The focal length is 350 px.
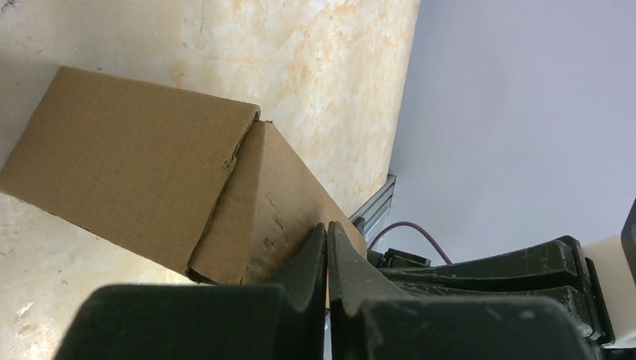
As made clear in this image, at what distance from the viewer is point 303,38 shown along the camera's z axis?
28.5 cm

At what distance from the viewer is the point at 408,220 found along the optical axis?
0.757m

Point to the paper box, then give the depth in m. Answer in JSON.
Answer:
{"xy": [134, 164], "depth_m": 0.109}

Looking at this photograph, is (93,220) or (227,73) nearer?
(93,220)

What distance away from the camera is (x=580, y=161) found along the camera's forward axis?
578 millimetres

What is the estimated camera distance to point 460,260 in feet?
2.368

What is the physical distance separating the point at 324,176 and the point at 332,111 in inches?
2.97

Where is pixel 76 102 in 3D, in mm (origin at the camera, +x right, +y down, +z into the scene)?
(-85, -27, 125)

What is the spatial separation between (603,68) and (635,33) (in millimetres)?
57

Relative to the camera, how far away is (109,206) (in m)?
0.106

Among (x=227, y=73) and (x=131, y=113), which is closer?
(x=131, y=113)

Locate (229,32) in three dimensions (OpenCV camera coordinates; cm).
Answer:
(-5.3, -8.8, 20.9)

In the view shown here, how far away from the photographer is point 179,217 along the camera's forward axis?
0.321 feet

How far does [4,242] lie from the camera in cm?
13.2

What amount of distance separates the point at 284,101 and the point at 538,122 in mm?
515

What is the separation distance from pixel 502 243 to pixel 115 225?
0.722 meters

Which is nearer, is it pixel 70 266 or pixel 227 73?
pixel 70 266

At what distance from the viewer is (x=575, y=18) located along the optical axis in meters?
0.530
